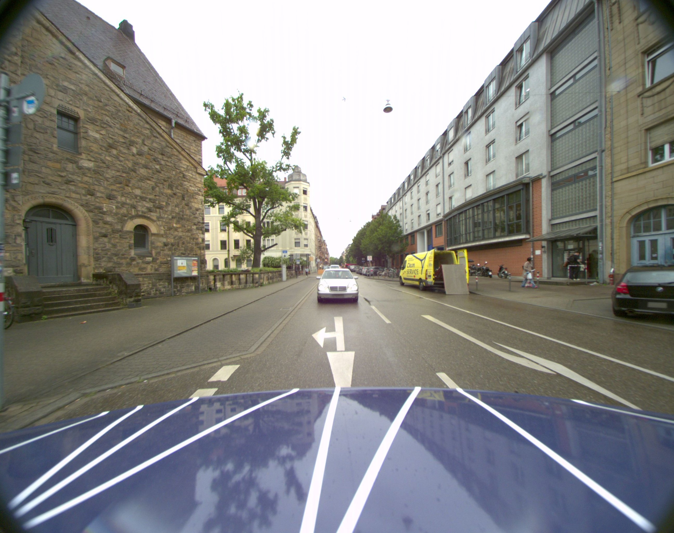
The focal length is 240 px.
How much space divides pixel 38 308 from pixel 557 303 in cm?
1693

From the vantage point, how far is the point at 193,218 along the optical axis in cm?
1270

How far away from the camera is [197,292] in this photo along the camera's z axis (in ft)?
41.9

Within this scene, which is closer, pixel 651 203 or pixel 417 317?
pixel 417 317

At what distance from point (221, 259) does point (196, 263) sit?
3895cm

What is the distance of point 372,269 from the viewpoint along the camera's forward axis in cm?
3516

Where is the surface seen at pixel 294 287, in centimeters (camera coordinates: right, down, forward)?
(-342, 144, 1839)

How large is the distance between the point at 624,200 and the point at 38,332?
901 inches

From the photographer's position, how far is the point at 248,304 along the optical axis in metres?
10.2

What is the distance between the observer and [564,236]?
13545 mm

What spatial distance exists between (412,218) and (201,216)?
123ft

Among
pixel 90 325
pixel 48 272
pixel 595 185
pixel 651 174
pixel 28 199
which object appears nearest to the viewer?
pixel 90 325

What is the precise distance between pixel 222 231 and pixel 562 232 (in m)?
50.1

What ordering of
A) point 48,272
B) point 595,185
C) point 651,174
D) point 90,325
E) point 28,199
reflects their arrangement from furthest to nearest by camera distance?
point 595,185 → point 651,174 → point 48,272 → point 28,199 → point 90,325

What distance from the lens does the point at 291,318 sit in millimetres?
7584

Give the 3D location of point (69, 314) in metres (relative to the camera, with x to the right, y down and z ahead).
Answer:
(-8.03, 1.36, 7.08)

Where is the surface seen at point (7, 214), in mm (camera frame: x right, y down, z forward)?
(-9285, -1534, 6647)

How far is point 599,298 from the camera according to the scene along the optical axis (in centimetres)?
969

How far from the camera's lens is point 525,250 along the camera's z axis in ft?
58.5

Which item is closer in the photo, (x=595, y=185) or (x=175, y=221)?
(x=175, y=221)

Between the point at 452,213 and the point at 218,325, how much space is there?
89.5 feet

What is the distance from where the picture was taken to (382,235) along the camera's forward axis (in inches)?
1653

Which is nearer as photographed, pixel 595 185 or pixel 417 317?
pixel 417 317
